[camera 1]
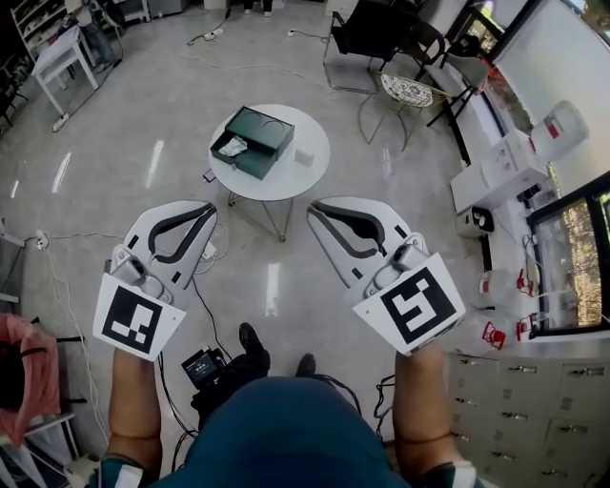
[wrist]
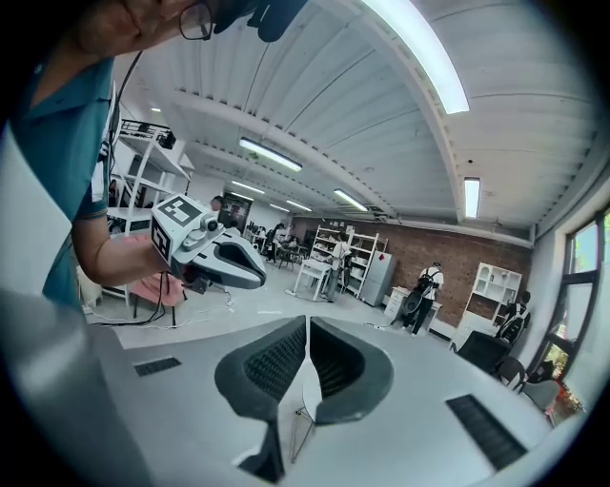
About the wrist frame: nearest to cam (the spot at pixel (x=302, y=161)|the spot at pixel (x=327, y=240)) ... The spot at pixel (x=302, y=161).
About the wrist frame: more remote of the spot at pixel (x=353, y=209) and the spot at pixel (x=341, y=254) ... The spot at pixel (x=353, y=209).
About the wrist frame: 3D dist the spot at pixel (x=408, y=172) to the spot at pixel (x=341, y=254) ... 2.43 meters.
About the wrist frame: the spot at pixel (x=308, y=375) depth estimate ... 1.31 meters.
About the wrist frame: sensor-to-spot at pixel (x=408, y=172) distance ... 2.28 meters.
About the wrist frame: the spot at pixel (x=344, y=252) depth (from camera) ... 3.68 meters.
